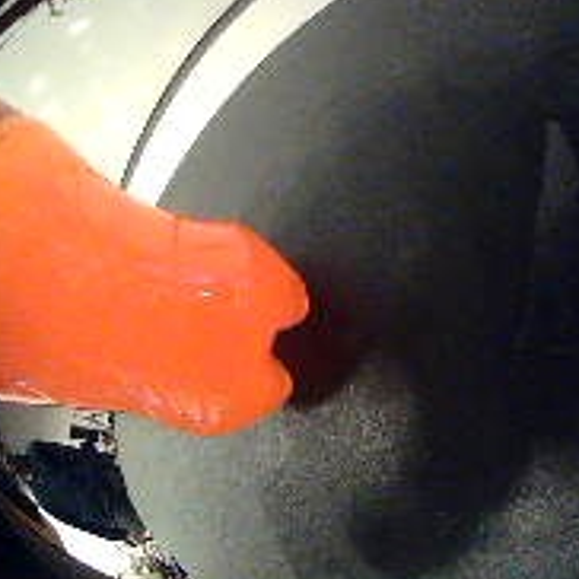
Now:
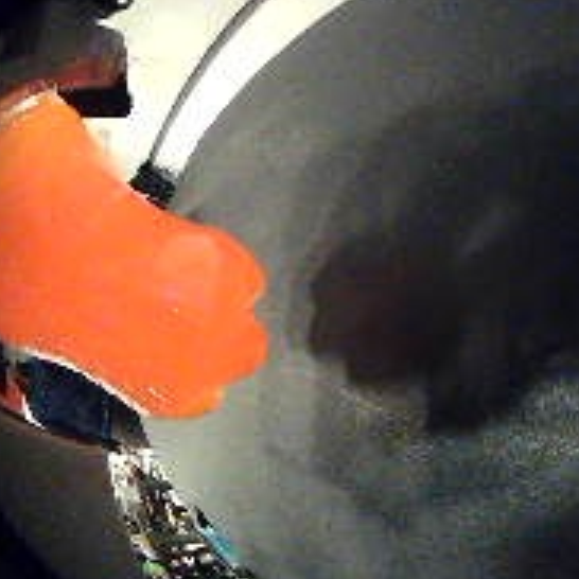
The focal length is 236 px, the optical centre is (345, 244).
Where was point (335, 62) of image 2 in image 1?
[212, 157]
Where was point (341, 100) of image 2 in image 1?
[204, 199]
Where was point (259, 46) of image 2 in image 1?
[177, 136]
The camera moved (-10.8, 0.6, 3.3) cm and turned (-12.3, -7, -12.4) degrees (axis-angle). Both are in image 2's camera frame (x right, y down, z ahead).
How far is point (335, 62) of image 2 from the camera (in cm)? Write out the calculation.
Same point in image 1: (212, 157)
Lens distortion: too large to triangulate
Estimated depth ≈ 26.0 cm
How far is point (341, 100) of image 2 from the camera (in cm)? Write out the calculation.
Same point in image 1: (204, 199)
Lens distortion: too large to triangulate
Estimated depth ≈ 20.8 cm
